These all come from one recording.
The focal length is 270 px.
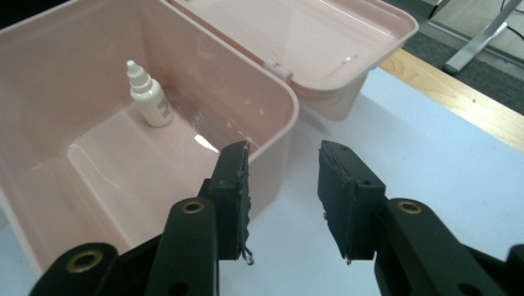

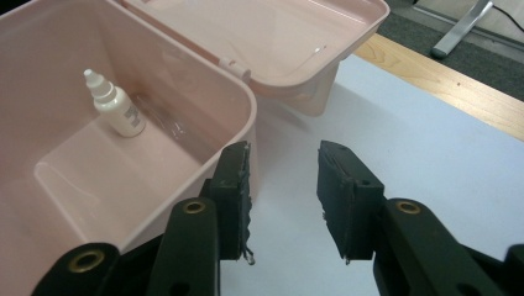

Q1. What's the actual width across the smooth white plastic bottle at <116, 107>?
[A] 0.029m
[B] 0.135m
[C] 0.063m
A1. A

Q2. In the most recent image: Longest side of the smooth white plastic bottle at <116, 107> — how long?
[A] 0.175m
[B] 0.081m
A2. B

